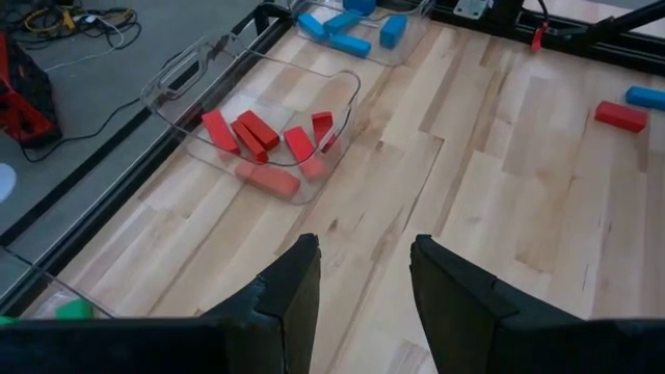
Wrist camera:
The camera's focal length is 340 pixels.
In this image, the spot at x=79, y=148 is behind the spot at x=453, y=94 by roughly 109.6 cm.
A straight line from the spot at x=354, y=271 to the spot at x=324, y=179 would be 13.8 cm long.
Looking at the spot at x=400, y=256 and the spot at x=49, y=191, the one further back is the spot at x=49, y=191.
The camera depth at the spot at x=48, y=207 is 147.1 cm.
